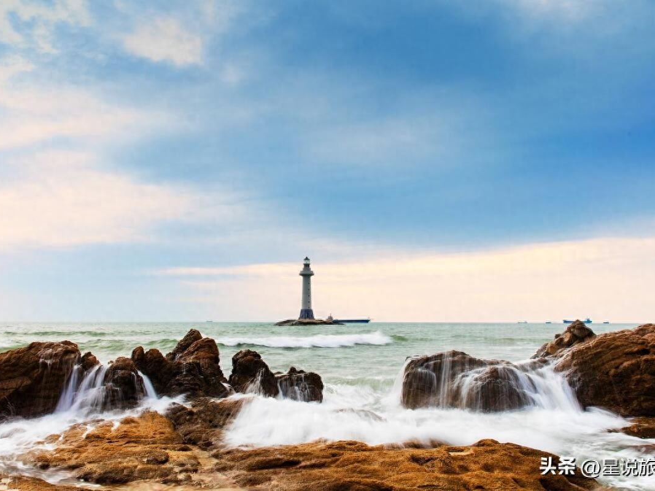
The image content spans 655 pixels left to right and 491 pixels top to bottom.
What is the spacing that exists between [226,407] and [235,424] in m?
0.72

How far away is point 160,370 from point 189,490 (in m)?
5.97

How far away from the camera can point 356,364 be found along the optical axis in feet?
67.4

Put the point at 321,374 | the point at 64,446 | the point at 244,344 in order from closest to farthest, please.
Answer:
the point at 64,446 → the point at 321,374 → the point at 244,344

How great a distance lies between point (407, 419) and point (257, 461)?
445cm

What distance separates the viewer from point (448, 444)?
24.2 feet

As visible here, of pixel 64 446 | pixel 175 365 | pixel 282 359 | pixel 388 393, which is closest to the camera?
pixel 64 446

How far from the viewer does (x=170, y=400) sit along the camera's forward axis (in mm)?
9804

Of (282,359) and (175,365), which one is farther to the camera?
(282,359)

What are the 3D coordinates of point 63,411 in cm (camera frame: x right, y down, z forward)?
(-525, 331, 937)

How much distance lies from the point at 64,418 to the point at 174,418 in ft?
7.35

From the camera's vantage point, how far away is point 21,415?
9.05 metres

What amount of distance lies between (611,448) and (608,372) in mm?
3093

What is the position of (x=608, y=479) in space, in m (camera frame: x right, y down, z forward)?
(3.45, 2.88, 5.87)

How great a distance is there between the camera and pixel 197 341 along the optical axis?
12.4 meters

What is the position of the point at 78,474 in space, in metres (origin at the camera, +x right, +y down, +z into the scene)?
(-3.07, 2.83, 5.82)

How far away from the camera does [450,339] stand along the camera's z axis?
43806mm

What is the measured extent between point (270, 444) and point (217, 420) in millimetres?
1722

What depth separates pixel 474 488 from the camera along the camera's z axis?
15.8 ft

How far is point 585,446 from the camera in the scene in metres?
7.75

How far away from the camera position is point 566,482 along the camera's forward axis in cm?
532

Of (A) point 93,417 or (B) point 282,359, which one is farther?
(B) point 282,359
